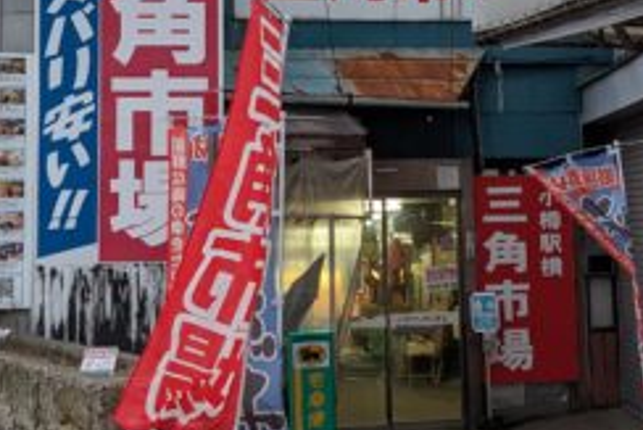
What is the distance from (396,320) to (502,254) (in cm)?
134

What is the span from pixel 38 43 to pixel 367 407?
5.01 metres

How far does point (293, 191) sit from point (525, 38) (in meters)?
3.76

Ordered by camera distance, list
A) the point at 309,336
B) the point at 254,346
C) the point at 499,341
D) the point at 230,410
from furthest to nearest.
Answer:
1. the point at 499,341
2. the point at 309,336
3. the point at 254,346
4. the point at 230,410

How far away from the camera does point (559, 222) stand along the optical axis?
43.0ft

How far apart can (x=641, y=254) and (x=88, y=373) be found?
285 inches

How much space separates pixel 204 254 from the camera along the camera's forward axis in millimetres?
6583

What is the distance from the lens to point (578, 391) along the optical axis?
13.4 m

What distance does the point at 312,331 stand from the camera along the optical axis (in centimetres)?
1067

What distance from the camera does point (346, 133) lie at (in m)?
11.8

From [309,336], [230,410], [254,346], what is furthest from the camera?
[309,336]

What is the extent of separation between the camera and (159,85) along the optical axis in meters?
11.3

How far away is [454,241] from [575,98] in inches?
84.7

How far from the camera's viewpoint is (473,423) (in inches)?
512

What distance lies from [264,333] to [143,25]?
13.3 feet

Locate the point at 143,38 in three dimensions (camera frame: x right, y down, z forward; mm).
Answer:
(-1696, -1683, 11379)

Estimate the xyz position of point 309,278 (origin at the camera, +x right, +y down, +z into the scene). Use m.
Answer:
(-0.11, 0.58, 11.30)

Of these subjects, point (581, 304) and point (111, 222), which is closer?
point (111, 222)

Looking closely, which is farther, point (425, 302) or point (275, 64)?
point (425, 302)

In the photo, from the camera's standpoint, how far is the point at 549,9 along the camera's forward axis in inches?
312

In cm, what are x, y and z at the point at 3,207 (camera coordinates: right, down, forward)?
(-307, -8, 1172)

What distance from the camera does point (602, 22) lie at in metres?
7.69

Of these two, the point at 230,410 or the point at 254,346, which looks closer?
the point at 230,410
